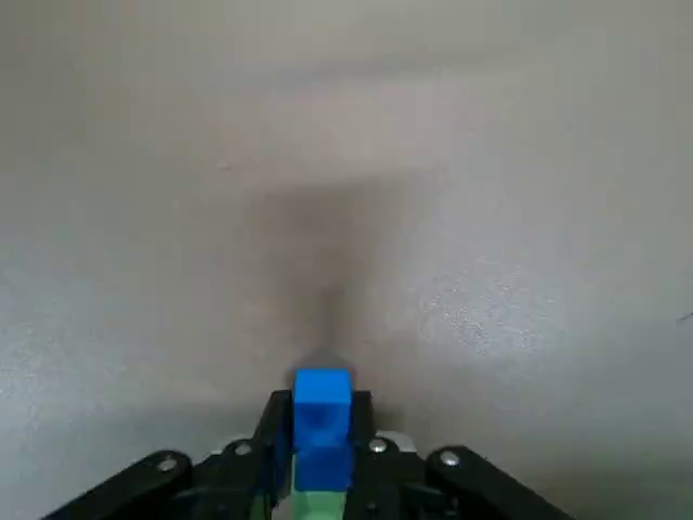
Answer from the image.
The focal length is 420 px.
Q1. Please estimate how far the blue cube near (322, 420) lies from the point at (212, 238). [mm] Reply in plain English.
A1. The distance from the blue cube near (322, 420) to the point at (212, 238) is 69 millimetres.

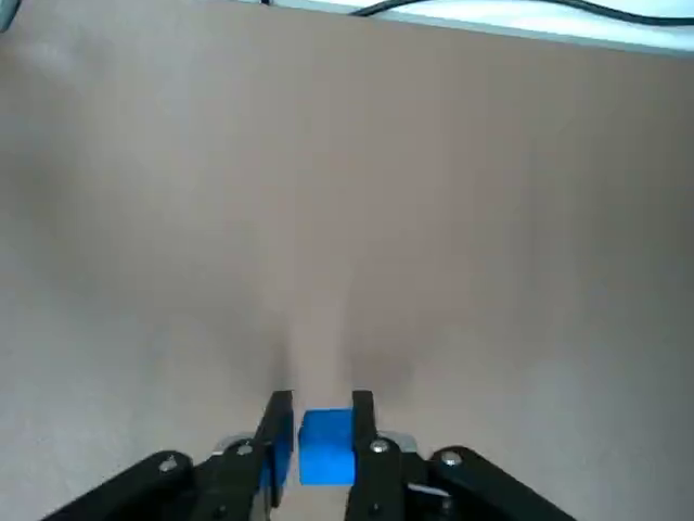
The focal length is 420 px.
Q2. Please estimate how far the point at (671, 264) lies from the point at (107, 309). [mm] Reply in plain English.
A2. The distance from the point at (671, 264) to the point at (107, 309) is 286 millimetres.

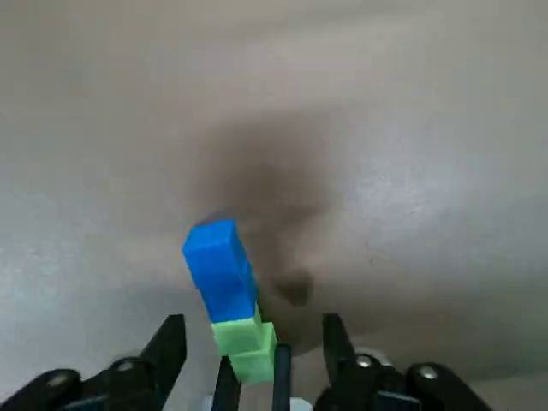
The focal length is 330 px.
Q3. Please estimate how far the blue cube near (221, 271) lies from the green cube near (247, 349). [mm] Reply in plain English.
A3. The distance from the blue cube near (221, 271) to the green cube near (247, 349) is 39 millimetres.

